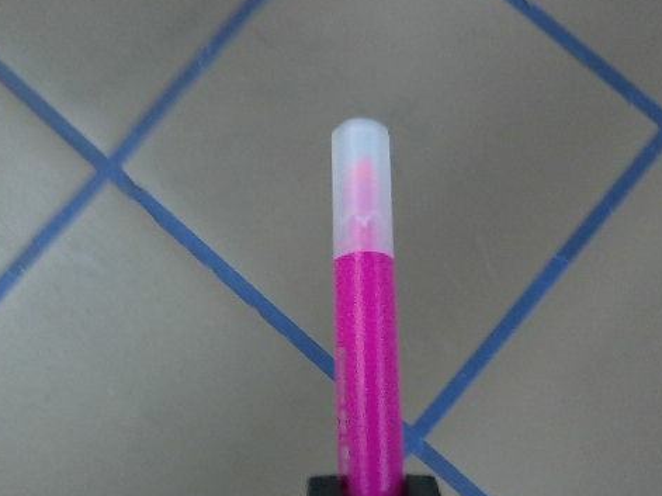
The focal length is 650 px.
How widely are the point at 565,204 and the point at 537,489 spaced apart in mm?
165

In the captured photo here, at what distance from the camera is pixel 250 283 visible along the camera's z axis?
38.4cm

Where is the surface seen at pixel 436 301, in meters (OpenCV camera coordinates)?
(0.061, 0.031, 0.381)

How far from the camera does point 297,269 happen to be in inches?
15.16

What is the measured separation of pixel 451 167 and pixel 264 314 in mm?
140

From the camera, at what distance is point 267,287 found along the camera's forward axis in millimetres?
384

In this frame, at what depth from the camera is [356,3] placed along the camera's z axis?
40.8 cm

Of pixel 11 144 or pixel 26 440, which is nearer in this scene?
pixel 26 440

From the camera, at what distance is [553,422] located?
0.37 meters

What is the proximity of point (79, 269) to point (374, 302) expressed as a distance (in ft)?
0.90

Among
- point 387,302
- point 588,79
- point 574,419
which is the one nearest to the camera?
point 387,302

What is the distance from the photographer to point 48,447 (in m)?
0.37

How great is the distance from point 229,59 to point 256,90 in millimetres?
26

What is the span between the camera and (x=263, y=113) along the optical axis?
15.70 inches

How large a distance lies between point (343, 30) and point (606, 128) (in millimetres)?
168

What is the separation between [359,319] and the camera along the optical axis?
0.16m

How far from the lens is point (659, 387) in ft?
1.22

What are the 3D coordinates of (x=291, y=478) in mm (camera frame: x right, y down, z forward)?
(-23, 132, 368)

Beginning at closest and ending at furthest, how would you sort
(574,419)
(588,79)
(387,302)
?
(387,302)
(574,419)
(588,79)

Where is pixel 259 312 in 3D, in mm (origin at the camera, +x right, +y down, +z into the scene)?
(-42, 38, 382)

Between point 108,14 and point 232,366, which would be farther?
point 108,14

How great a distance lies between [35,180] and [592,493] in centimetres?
37.3
